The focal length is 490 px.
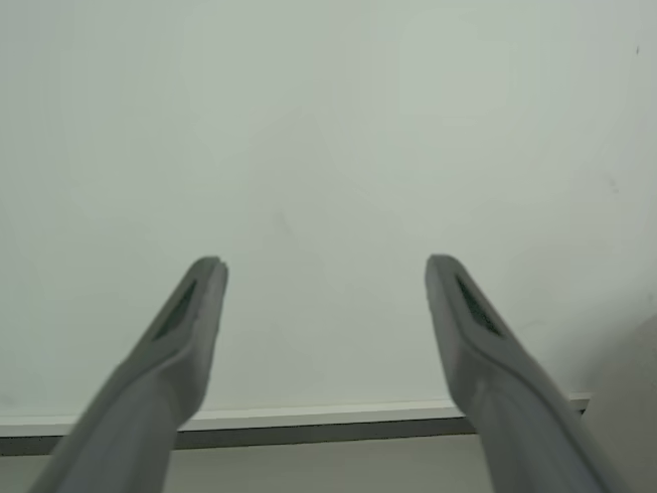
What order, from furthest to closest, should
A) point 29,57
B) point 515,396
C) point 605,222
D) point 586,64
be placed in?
point 605,222 > point 586,64 > point 29,57 > point 515,396

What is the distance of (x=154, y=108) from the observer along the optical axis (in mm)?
511

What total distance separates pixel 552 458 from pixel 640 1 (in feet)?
2.116

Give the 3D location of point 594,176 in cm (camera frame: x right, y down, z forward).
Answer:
(33.9, -9.0, 62.8)

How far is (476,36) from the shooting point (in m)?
0.529

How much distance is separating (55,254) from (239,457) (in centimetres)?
39.4

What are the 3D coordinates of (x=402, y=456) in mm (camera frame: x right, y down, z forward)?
(114, 322, 759)

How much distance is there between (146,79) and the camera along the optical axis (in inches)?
19.61

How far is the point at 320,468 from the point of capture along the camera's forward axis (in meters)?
0.726

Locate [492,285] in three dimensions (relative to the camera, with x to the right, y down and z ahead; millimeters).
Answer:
(226, 53, 682)

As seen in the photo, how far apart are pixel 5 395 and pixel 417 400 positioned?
1.920 ft

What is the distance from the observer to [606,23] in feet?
1.781

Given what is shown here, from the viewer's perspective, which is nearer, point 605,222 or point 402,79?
point 402,79

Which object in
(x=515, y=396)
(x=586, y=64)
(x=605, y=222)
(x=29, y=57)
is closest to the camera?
(x=515, y=396)

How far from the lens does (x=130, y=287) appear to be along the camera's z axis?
0.600 m

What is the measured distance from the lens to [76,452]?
0.065 m

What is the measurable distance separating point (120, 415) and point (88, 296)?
23.24 inches

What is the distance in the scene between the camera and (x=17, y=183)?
52.3 cm

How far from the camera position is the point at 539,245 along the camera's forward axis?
2.180 feet

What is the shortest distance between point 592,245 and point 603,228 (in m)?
0.027

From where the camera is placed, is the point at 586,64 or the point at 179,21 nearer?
the point at 179,21

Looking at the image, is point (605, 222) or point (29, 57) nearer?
point (29, 57)

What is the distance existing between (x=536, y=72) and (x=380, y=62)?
0.603ft
